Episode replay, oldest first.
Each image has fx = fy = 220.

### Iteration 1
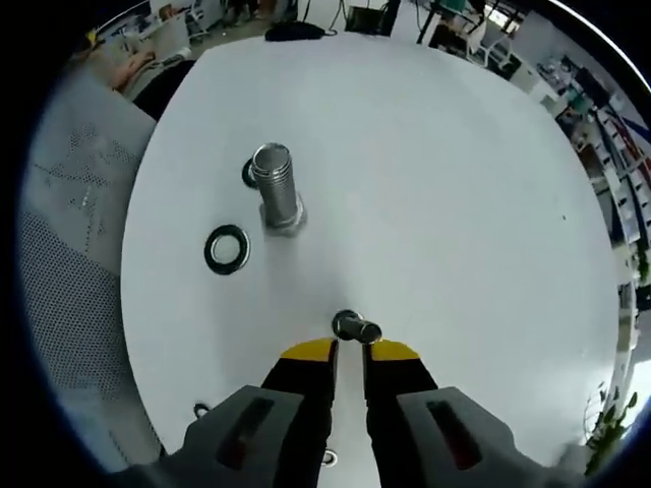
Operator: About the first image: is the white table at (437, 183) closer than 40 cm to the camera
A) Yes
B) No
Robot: A

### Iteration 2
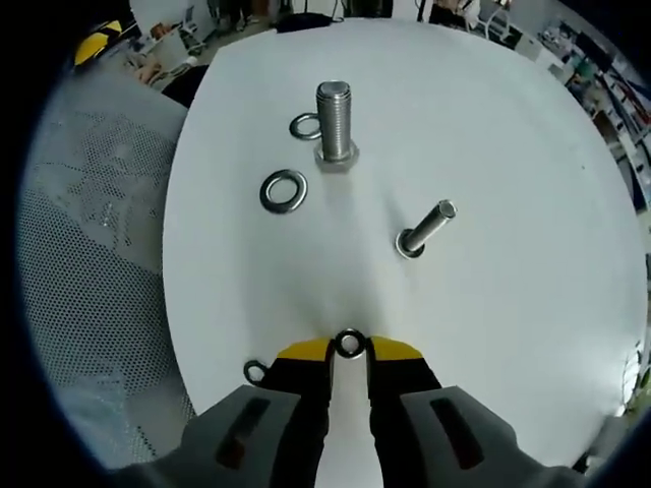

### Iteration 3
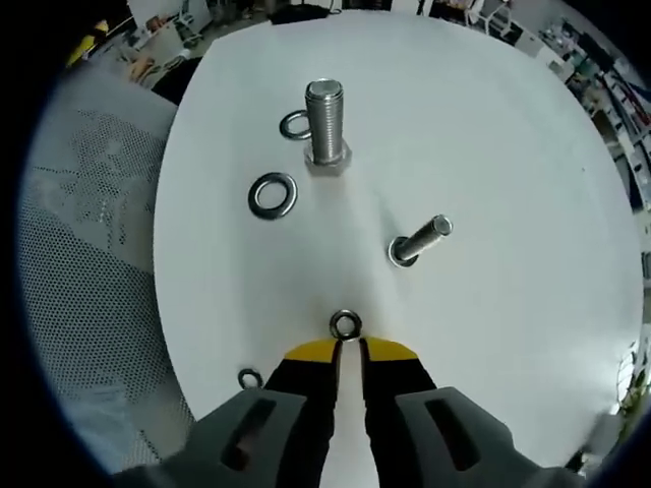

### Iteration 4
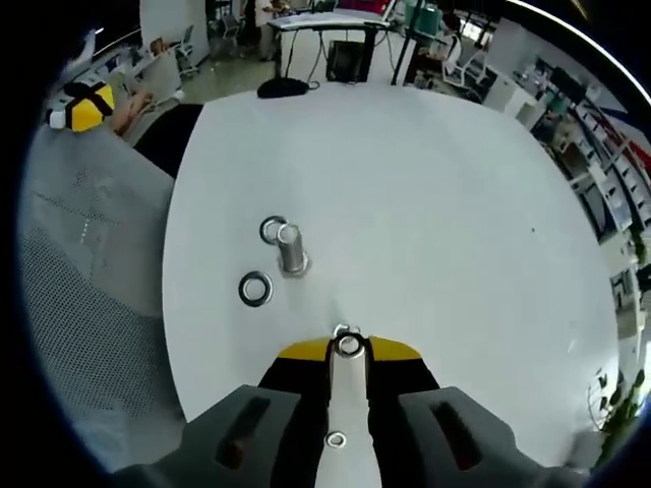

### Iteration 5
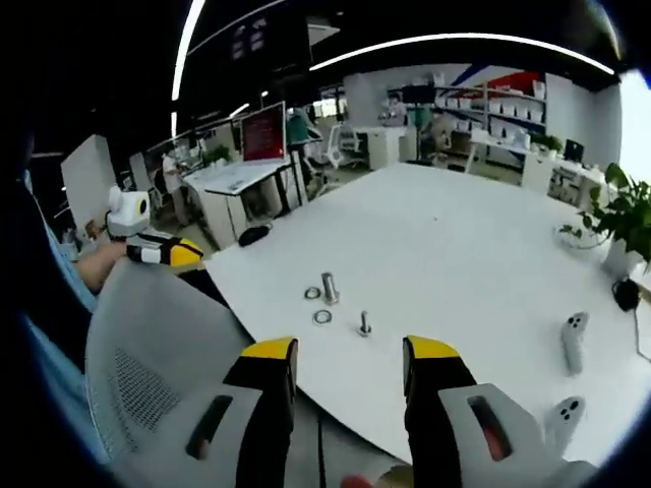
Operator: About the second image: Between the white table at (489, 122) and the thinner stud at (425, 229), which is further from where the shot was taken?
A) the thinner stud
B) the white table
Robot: B
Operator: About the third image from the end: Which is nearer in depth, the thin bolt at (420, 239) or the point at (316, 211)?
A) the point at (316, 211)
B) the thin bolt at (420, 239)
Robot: B
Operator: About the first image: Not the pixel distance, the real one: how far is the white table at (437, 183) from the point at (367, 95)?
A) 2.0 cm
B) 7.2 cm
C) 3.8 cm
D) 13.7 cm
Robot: D
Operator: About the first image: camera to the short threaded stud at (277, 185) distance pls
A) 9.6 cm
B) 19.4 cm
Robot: A
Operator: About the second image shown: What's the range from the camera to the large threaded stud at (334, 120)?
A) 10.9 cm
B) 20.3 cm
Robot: A
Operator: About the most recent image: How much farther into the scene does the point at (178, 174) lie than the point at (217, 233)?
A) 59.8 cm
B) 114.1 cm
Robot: A
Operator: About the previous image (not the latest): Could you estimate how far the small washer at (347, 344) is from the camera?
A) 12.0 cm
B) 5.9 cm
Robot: A
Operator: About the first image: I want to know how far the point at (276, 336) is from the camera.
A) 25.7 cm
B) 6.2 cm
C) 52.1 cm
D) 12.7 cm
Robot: D
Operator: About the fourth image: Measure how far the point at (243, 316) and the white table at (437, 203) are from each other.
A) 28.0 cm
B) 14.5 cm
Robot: A
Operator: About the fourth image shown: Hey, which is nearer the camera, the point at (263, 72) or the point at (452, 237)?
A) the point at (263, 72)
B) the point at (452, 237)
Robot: B
